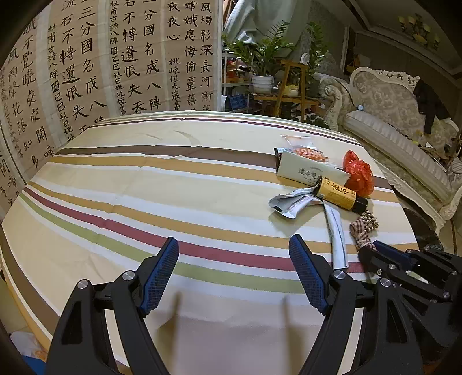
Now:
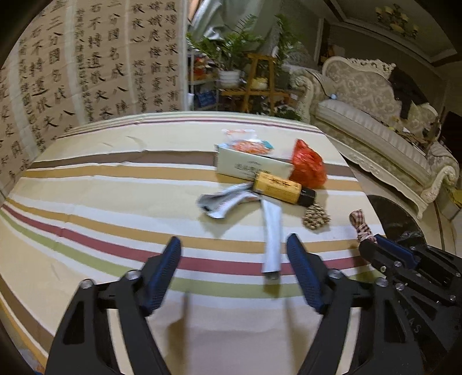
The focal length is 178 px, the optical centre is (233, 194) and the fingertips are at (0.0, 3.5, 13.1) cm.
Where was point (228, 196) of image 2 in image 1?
[296, 198]
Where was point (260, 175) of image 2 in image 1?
[323, 181]
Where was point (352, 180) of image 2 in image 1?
[390, 192]
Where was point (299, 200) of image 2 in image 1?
[354, 206]
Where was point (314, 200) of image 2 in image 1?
[366, 208]
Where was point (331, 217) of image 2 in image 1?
[378, 223]
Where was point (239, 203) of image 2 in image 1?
[305, 206]
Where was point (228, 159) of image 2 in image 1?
[292, 163]
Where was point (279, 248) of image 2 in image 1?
[344, 249]
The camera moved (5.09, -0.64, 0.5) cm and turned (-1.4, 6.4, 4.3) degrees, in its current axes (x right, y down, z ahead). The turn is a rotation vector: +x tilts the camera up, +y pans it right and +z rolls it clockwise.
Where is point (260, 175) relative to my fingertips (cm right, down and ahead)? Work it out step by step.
In image 1: (323, 181)
Lens distortion: too large to triangulate
Depth ≈ 18.8 cm
Right of the camera = (x − centre x) × depth ÷ focal length = (260 − 233) × 18.8 ÷ 178 = 2.9 cm
Down from the camera = (y − centre y) × depth ÷ focal length = (175 − 194) × 18.8 ÷ 178 = -2.0 cm
From the fingertips = (right, down, depth) − fingertips = (2.9, -2.0, 18.8) − (0.0, 3.5, 13.1) = (2.9, -5.5, 5.7) cm
Is that point where the fingertips would close? no
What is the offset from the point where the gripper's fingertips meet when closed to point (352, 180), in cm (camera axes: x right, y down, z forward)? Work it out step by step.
In image 1: (390, 192)
Lens distortion: too large to triangulate
Depth ≈ 23.2 cm
Right of the camera ≈ 18.6 cm
Down from the camera ≈ -2.1 cm
From the fingertips = (right, down, depth) − fingertips = (18.6, -2.1, 23.2) − (0.0, 3.5, 13.1) = (18.6, -5.6, 10.1) cm
Is that point where the fingertips would close? no
